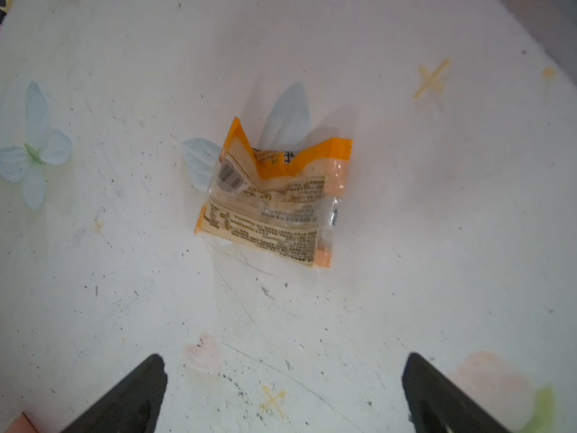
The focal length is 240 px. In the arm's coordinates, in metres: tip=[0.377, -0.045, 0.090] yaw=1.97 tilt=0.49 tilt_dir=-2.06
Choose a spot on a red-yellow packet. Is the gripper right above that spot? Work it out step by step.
Red-yellow packet: pixel (269, 208)
Where the gripper would land: (316, 294)
Error right in the image ≈ -0.023 m
Error up in the image ≈ 0.057 m
Image right, in the arm's axes = (cos(yaw), sin(yaw)) = (cos(1.97), sin(1.97)) = (-0.389, 0.921)
Image up, in the arm's axes = (-sin(yaw), cos(yaw)) = (-0.921, -0.389)
Move = error right · image right + error up · image up = -0.023 · (-0.389, 0.921) + 0.057 · (-0.921, -0.389) = (-0.044, -0.043) m
Target = tip + move = (0.377, -0.045) + (-0.044, -0.043) = (0.333, -0.088) m
Distance to move = √((-0.044)² + (-0.043)²) = 0.062 m
Lined up (within 0.02 m)? 0.062 ≥ 0.02, so no
